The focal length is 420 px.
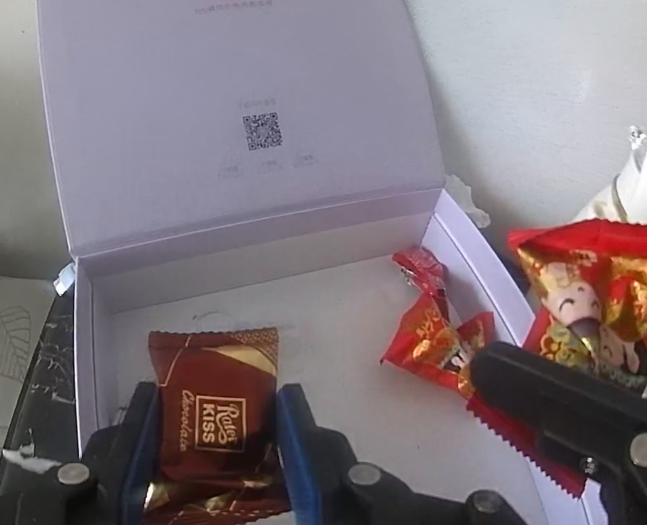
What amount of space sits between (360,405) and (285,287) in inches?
3.45

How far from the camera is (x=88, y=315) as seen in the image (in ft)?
0.616

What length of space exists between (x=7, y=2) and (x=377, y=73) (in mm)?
428

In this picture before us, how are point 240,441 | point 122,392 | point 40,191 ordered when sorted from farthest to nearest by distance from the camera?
1. point 40,191
2. point 122,392
3. point 240,441

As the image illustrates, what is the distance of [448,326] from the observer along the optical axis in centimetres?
21.8

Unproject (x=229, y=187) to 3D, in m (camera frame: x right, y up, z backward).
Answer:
(-0.048, 0.040, -0.214)

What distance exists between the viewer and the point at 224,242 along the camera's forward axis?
22.5cm

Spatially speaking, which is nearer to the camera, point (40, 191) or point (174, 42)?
point (174, 42)

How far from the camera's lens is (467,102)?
0.252 m

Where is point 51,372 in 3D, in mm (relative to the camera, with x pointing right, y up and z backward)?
(-158, -66, -207)

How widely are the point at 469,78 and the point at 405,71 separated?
44 millimetres

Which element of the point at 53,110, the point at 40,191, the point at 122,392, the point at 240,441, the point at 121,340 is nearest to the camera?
the point at 240,441

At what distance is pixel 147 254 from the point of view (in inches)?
8.26

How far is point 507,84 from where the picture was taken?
0.776 ft

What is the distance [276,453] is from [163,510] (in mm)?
36

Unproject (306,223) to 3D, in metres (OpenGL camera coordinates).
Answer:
(-0.009, 0.022, -0.238)

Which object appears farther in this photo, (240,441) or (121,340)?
(121,340)

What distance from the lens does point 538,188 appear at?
0.259 metres

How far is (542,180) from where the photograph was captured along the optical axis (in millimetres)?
255

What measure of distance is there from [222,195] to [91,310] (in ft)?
0.304

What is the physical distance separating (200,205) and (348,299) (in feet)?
0.359

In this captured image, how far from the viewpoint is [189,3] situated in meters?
0.196

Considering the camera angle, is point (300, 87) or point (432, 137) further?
point (432, 137)
